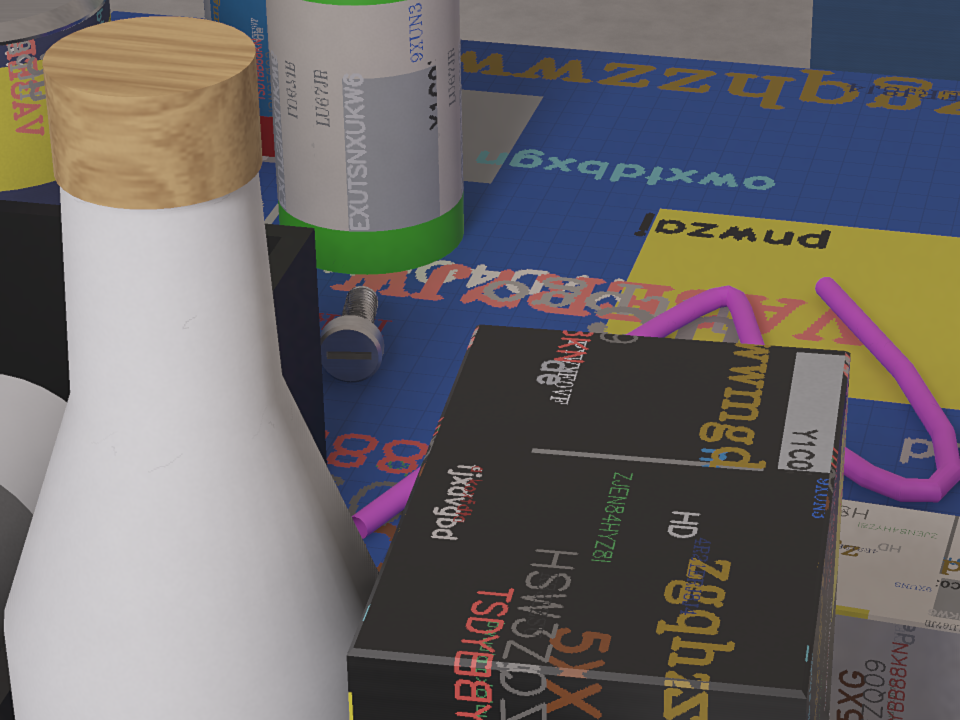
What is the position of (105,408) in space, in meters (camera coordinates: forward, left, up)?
(0.383, 0.055, -0.007)

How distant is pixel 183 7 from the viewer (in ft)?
11.037

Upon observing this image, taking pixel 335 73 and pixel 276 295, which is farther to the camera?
pixel 335 73

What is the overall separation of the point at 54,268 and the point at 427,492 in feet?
1.042

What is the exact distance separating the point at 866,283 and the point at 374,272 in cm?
15.3

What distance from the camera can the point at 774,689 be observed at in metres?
0.352

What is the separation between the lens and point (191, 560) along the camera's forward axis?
0.385m

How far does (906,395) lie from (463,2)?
266.7 centimetres

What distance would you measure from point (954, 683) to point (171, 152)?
0.950ft

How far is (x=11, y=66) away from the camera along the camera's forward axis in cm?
71.5

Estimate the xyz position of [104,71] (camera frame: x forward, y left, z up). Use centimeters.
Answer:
(36.5, 5.2, 4.0)

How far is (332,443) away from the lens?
0.729 metres

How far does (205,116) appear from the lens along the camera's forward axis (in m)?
0.362

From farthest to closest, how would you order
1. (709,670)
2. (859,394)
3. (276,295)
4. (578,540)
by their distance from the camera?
(859,394)
(276,295)
(578,540)
(709,670)

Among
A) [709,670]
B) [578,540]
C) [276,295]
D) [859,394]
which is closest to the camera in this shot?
[709,670]

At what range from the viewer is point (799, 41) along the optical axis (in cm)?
322.8

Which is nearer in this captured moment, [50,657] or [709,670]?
[709,670]

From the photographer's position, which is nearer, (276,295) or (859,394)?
(276,295)

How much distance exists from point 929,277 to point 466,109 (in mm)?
198

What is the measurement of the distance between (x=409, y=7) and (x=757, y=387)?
0.379m

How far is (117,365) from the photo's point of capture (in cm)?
37.8

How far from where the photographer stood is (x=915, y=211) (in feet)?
2.797

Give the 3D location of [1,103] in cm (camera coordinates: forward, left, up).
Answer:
(71.9, 13.1, 7.0)
